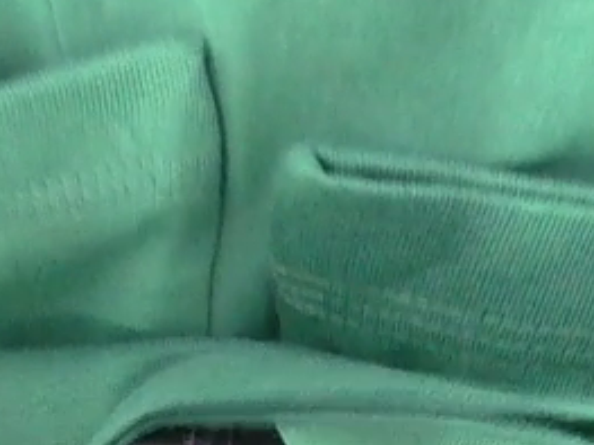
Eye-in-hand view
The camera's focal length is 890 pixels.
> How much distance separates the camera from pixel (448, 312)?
Its depth is about 12.4 cm.
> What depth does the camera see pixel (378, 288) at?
I'd estimate 12.5 cm.
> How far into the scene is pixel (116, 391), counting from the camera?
13.1 cm.
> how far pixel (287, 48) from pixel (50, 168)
About 3.8 cm, straight-line.
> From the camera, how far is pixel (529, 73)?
Estimated at 11.5 cm.
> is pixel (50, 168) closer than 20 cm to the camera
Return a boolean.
true
